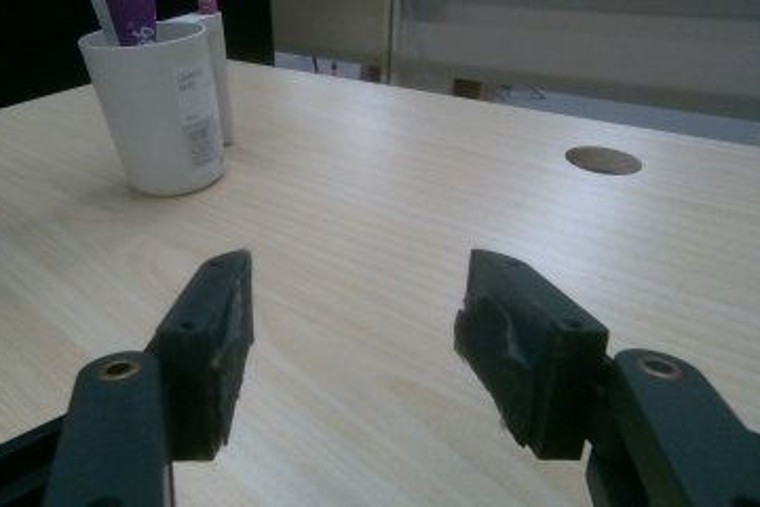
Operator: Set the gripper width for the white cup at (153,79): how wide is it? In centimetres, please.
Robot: about 6.8 centimetres
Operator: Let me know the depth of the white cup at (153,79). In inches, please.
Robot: about 10.3 inches
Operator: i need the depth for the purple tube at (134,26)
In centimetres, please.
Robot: about 27.6 centimetres
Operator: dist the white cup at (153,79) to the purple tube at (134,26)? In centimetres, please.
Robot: about 4.4 centimetres
